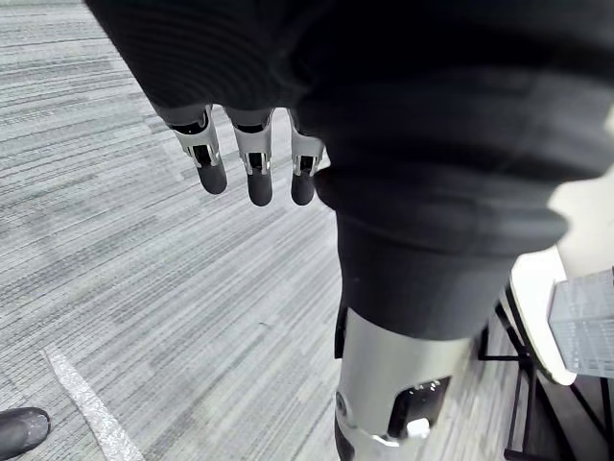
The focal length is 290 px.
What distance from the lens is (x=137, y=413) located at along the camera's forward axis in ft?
1.685

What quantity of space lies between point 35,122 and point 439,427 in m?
1.337

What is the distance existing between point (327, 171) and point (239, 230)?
0.681 m

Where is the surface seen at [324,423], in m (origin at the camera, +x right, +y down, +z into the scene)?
(0.025, 0.452, 0.721)

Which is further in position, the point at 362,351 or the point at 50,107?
the point at 50,107

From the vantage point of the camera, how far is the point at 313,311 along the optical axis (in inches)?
30.99

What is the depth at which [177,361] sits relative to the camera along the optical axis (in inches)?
22.39

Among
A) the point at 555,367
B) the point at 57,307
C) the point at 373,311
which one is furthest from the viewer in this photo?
the point at 555,367

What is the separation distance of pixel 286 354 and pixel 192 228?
37.3 centimetres

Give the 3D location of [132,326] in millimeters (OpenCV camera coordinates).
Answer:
(-337, 159, 541)

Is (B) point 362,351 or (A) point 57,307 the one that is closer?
(B) point 362,351

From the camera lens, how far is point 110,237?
0.558 m

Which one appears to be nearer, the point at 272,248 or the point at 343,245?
the point at 343,245

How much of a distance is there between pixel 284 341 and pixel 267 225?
29.9 centimetres

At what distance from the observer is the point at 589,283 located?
45.11 inches

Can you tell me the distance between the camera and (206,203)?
689mm

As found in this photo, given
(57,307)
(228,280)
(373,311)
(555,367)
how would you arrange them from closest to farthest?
1. (373,311)
2. (57,307)
3. (228,280)
4. (555,367)

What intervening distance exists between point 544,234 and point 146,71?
0.095 metres

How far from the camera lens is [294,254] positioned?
797 mm

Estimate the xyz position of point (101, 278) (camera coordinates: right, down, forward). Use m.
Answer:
(-0.390, 0.069, 0.533)

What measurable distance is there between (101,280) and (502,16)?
25.73 inches

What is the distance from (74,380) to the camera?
18.88 inches

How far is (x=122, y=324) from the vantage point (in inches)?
21.00
